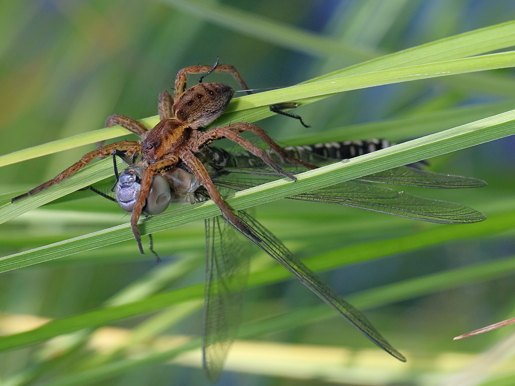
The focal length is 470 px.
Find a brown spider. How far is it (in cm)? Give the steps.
Position in the image: (182, 140)
Opposite edges: (11, 201), (258, 127)
Size in the image = sqrt((258 - 11)**2 + (201 - 127)**2) = 258 px
Physical size ~ 3.6 cm
Depth = focal length * physical size / size in the image = 470 * 3.6 / 258 = 6.6 cm
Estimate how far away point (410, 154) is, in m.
0.048
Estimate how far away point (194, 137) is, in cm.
6.6
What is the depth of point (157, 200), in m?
0.061
